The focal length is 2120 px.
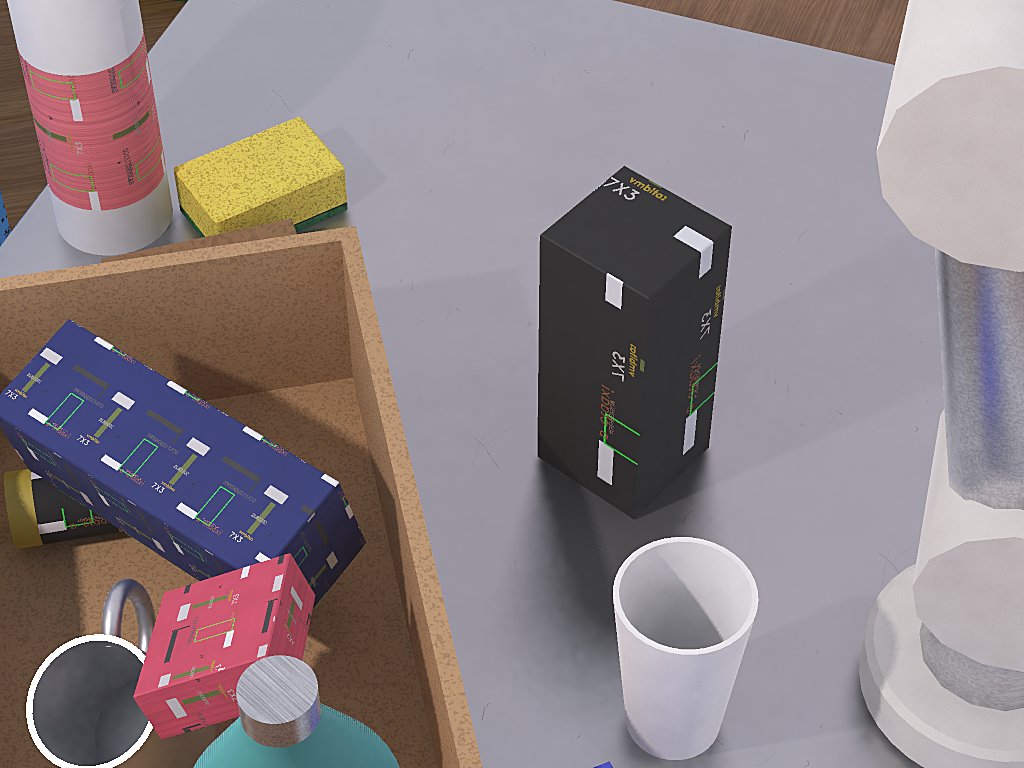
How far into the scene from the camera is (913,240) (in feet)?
4.523

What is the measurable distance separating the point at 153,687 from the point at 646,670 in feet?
0.795

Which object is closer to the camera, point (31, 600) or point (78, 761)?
point (78, 761)

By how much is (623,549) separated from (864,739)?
0.177 m

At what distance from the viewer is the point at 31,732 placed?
1.023 metres

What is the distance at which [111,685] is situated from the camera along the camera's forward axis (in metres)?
1.106

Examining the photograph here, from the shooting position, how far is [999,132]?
801mm

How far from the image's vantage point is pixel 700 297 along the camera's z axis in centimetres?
113.9

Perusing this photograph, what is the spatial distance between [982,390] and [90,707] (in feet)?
1.595

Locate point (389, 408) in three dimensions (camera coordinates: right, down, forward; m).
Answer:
(-0.065, 0.013, 1.123)

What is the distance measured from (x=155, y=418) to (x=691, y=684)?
0.313 m

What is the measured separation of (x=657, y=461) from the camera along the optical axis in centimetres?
120.7

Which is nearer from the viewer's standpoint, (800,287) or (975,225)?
(975,225)

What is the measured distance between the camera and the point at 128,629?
1170mm

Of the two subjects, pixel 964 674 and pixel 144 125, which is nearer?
pixel 964 674

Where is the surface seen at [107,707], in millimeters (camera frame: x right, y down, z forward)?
(-213, 170, 1113)

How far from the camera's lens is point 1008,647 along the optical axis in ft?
3.375
